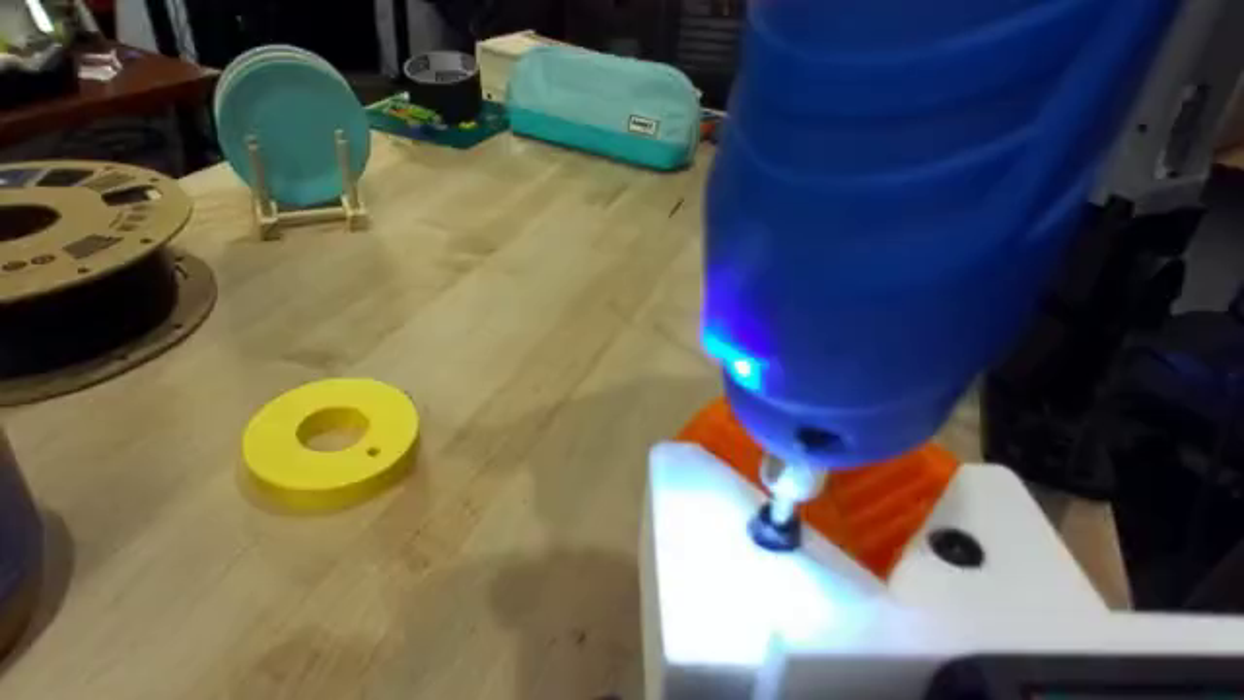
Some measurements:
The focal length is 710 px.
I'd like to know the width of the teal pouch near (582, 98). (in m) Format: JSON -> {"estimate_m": 0.101}
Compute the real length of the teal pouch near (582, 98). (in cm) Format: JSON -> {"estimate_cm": 22.4}
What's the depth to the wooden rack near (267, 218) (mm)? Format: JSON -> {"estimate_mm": 574}
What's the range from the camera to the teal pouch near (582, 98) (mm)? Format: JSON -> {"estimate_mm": 775}
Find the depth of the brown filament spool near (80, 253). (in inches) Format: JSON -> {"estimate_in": 16.0}
